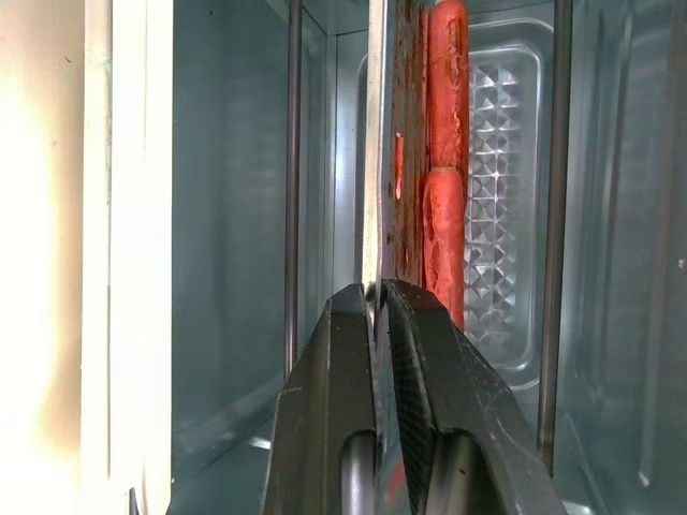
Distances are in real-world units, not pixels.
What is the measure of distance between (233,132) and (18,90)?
13.6 centimetres

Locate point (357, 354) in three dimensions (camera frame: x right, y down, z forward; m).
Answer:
(0.003, 0.016, 0.070)

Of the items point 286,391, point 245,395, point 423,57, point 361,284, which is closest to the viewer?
point 286,391

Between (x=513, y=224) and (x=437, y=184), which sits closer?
(x=437, y=184)

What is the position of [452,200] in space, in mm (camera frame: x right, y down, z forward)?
(44, -22, 168)

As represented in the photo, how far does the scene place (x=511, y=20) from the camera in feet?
0.924

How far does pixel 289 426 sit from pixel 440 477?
0.076ft

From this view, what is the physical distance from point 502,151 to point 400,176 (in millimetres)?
213

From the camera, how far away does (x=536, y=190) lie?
0.290 m

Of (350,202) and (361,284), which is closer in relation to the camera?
(361,284)

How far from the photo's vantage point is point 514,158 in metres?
0.292

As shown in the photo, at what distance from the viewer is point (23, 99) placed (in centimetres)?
16.1

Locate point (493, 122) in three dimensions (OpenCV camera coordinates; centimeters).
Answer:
(10.7, -9.4, 29.5)

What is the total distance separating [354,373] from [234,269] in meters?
0.232

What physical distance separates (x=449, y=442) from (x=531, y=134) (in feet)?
0.913

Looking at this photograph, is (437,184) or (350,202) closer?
(437,184)

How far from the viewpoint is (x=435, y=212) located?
0.169 metres

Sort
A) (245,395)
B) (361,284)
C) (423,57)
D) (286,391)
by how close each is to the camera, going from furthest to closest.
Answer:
(245,395) → (423,57) → (361,284) → (286,391)

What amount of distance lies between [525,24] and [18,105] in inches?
11.41

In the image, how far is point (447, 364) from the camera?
6.7cm

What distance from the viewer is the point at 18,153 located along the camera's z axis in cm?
16.0

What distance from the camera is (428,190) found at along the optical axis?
170mm

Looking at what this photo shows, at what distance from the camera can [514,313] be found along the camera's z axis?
30.0 cm
